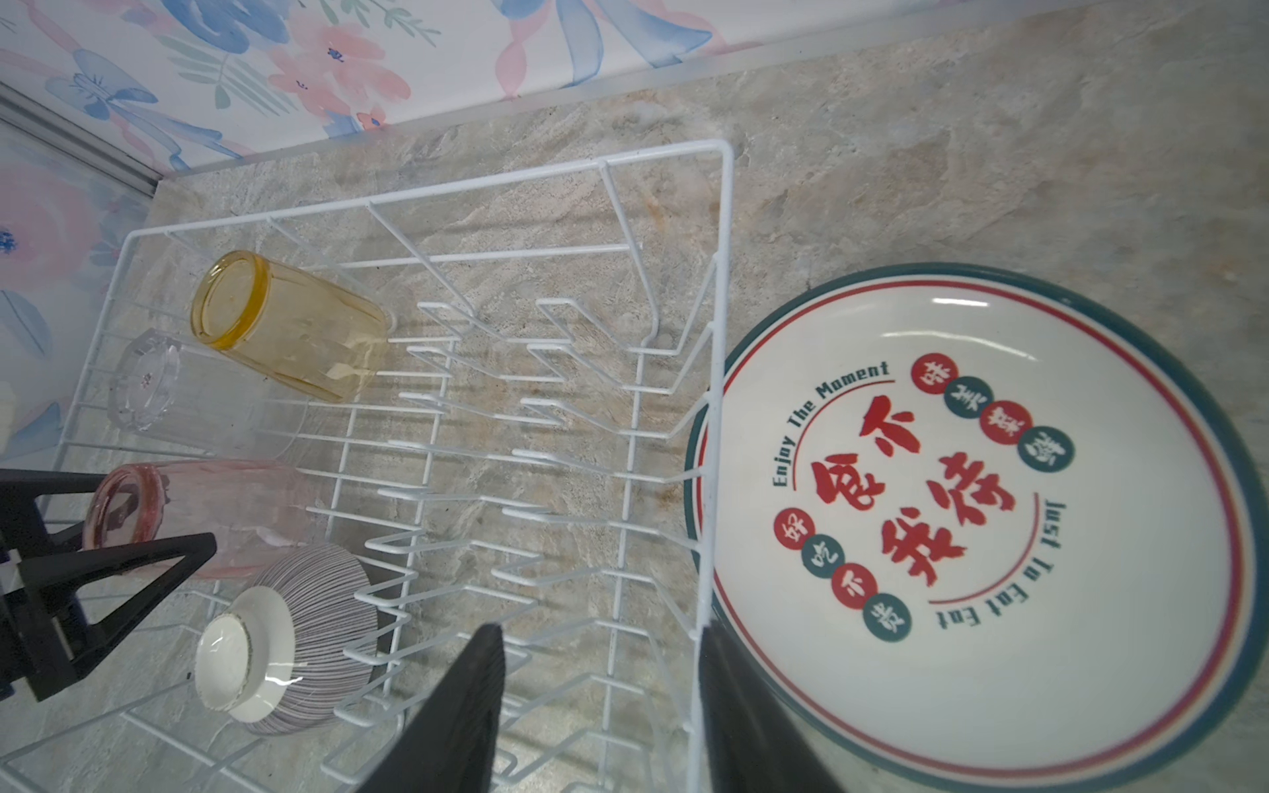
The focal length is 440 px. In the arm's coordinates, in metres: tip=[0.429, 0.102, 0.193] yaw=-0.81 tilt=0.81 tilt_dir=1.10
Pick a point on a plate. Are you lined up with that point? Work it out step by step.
Plate: pixel (989, 560)
Going straight down, the gripper lands at: (700, 577)
Gap right in the picture ≈ 0.126 m
Gap up in the picture ≈ 0.012 m
Picture right, in the arm's axes = (cos(yaw), sin(yaw)) = (cos(-0.81), sin(-0.81)) = (0.689, -0.724)
Picture up, in the arm's axes = (-sin(yaw), cos(yaw)) = (0.724, 0.689)
Move = gap right × picture right + gap up × picture up = 0.126 × (0.689, -0.724) + 0.012 × (0.724, 0.689) = (0.096, -0.083) m
New position = tip + move = (0.429, 0.102) + (0.096, -0.083) = (0.525, 0.019) m
Distance to move = √(0.096² + (-0.083)²) = 0.127 m
Lined up (within 0.02 m)? 0.127 ≥ 0.02, so no
